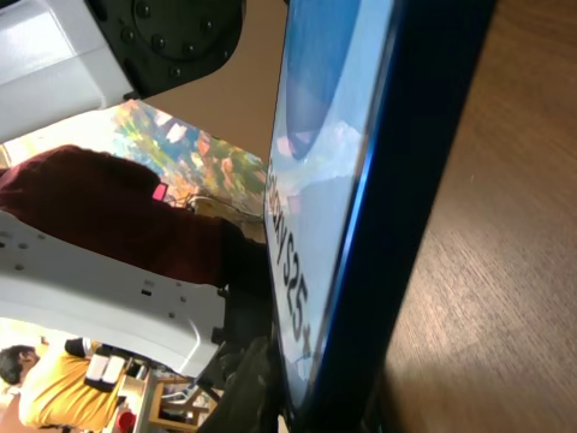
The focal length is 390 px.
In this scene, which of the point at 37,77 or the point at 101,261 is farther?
the point at 101,261

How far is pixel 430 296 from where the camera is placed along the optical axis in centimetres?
35.9

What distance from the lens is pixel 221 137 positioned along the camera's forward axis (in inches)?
32.23

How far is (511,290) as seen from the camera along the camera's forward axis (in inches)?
11.29

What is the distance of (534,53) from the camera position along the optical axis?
0.351m

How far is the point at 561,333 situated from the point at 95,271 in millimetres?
325

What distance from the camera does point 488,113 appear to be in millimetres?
377

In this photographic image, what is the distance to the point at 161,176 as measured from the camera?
2.686m

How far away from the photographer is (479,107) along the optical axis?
0.393 m

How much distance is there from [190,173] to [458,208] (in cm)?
250.3

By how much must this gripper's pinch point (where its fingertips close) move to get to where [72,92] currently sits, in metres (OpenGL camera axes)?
(-0.109, 0.097, -0.101)

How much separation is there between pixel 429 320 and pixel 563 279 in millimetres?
121

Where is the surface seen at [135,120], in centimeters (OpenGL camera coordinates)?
(-98.3, 61.4, -250.9)

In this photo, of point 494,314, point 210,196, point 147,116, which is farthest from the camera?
point 210,196

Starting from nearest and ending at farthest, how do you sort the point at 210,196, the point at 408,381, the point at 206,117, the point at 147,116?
the point at 408,381, the point at 206,117, the point at 147,116, the point at 210,196

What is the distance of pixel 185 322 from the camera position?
306mm

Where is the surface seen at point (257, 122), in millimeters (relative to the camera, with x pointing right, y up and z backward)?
(-62, 194, -802)

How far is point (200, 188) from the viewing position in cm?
274.9

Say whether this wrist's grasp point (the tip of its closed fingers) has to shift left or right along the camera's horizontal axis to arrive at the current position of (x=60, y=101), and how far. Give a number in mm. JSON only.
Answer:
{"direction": "left", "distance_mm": 117}

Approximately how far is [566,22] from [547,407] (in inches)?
12.16

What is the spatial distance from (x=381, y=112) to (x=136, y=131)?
2.746 m

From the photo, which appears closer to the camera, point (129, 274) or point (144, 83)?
point (144, 83)

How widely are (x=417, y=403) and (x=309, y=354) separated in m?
0.317

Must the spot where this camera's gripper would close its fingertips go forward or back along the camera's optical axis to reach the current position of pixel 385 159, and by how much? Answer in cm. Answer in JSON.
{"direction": "back", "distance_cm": 5.3}

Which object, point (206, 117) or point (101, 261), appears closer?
point (101, 261)

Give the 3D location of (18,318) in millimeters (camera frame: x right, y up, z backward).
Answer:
(-187, -70, -270)

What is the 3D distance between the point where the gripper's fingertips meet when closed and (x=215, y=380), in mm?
250
